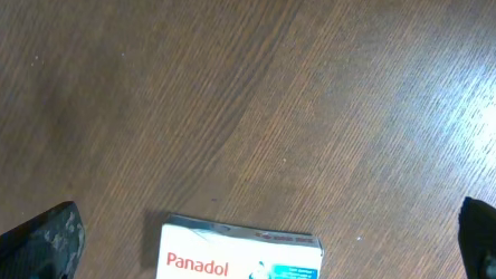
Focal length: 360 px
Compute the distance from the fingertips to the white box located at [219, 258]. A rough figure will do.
approx. 0.20 metres

